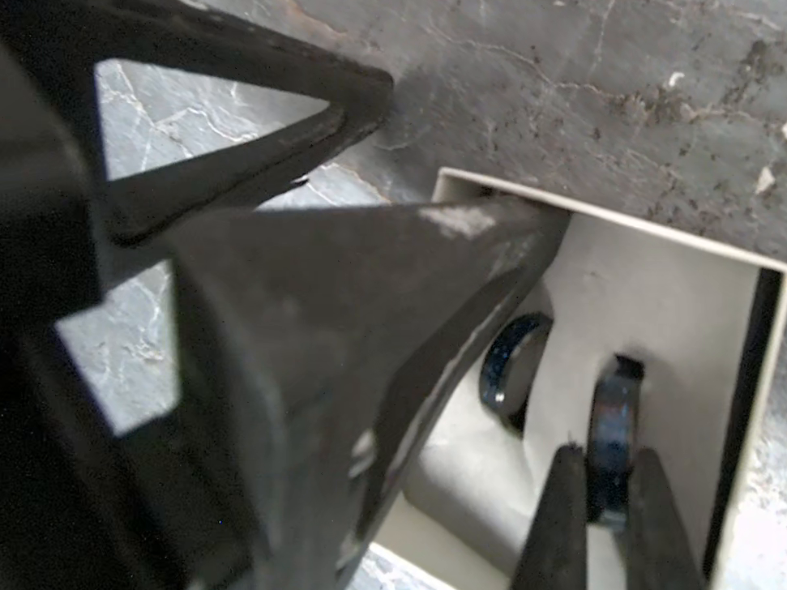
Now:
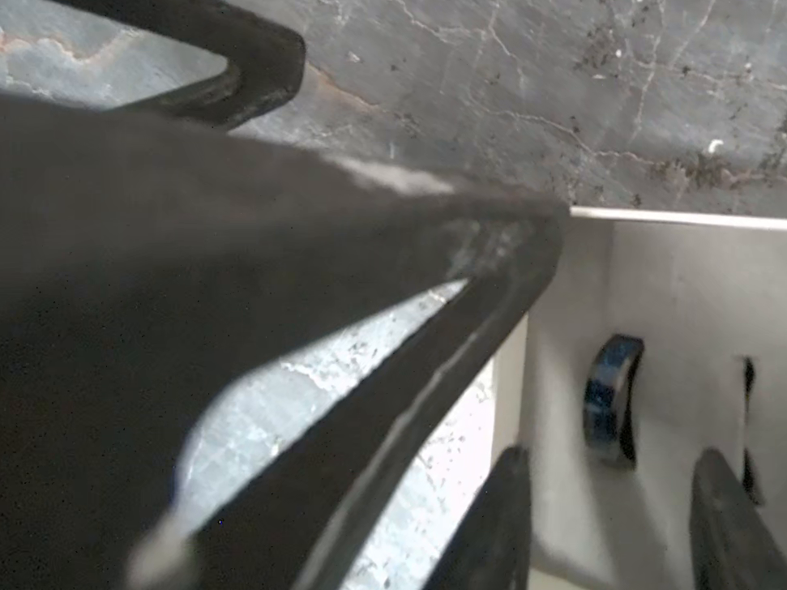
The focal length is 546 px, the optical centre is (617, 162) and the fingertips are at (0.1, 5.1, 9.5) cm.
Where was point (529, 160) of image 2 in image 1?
[491, 91]
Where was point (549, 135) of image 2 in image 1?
[510, 66]
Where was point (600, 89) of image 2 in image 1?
[560, 17]
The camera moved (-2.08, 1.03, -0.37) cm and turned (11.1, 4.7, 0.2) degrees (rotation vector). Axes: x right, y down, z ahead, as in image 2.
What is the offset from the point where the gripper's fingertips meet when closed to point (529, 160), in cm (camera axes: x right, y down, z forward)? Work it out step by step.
Match in image 1: (491, 91)
Lens distortion: small
With the camera's turn undone = (491, 91) rotated by (-11.1, -4.7, -0.2) degrees = (444, 197)
Parallax in x = 444 - 529 = -85 px
Pixels from centre = 444 - 617 = -173 px
Depth = (focal length * move right - pixels from centre * move ahead) / parallax = (546 * (-2.08) - (-173) * (-0.37)) / (-85) = (-1135.68 - 64.01) / (-85) = -1199.69 / (-85) = 14.1 cm
Right of the camera = (x - centre x) * depth / focal length = (529 - 617) * 14.1 / 546 = -2.3 cm
Down from the camera = (y - centre y) * depth / focal length = (160 - 162) * 14.1 / 546 = -0.1 cm
From the fingertips = (right, down, depth) - fingertips = (-2.3, -0.1, 14.1) - (0.1, 5.1, 9.5) = (-2.4, -5.2, 4.6) cm
Would the fingertips close on that exact spot? no
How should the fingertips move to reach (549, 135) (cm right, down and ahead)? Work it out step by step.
Match in image 1: (510, 66)
Lens distortion: small
With the camera's turn undone = (510, 66) rotated by (-11.1, -4.7, -0.2) degrees = (464, 172)
Parallax in x = 464 - 549 = -85 px
Pixels from centre = 464 - 617 = -153 px
Depth = (focal length * move right - pixels from centre * move ahead) / parallax = (546 * (-2.08) - (-153) * (-0.37)) / (-85) = (-1135.68 - 56.61) / (-85) = -1192.29 / (-85) = 14.0 cm
Right of the camera = (x - centre x) * depth / focal length = (549 - 617) * 14.0 / 546 = -1.7 cm
Down from the camera = (y - centre y) * depth / focal length = (135 - 162) * 14.0 / 546 = -0.7 cm
From the fingertips = (right, down, depth) - fingertips = (-1.7, -0.7, 14.0) - (0.1, 5.1, 9.5) = (-1.8, -5.8, 4.5) cm
Would the fingertips close on that exact spot? no
